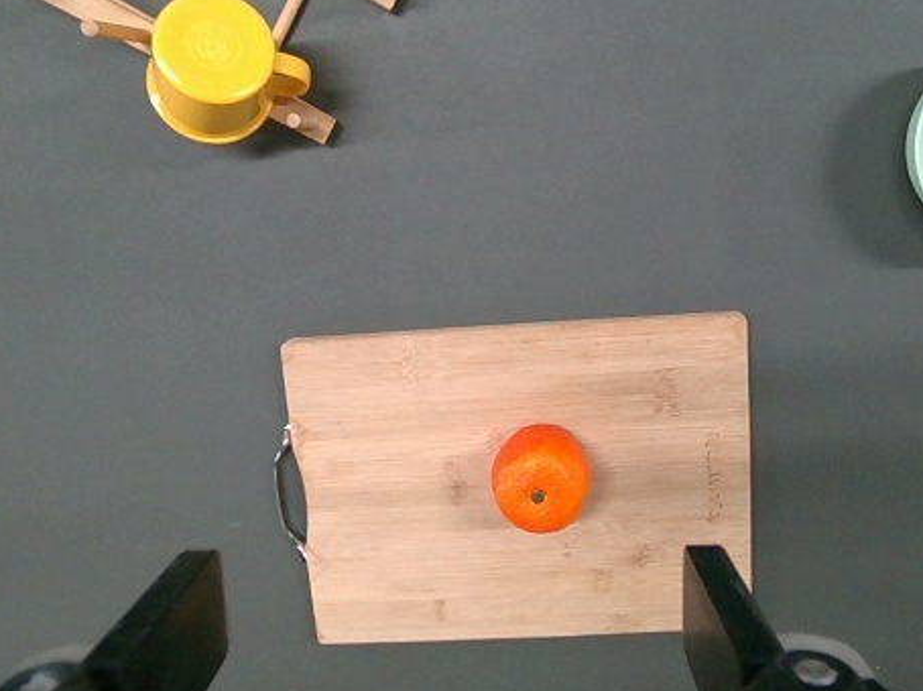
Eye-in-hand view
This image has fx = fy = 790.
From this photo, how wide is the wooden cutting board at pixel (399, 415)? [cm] The breadth of the wooden cutting board at pixel (399, 415) is about 32.6 centimeters.
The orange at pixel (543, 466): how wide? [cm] The width across the orange at pixel (543, 466) works out to 6.6 centimeters.
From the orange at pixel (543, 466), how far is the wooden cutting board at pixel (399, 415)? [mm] A straight line from the orange at pixel (543, 466) to the wooden cutting board at pixel (399, 415) would be 119 millimeters long.
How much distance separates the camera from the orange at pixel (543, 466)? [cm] The range from the camera to the orange at pixel (543, 466) is 51.8 centimeters.
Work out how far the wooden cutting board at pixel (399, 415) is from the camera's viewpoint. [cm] The wooden cutting board at pixel (399, 415) sits 57.4 centimeters from the camera.
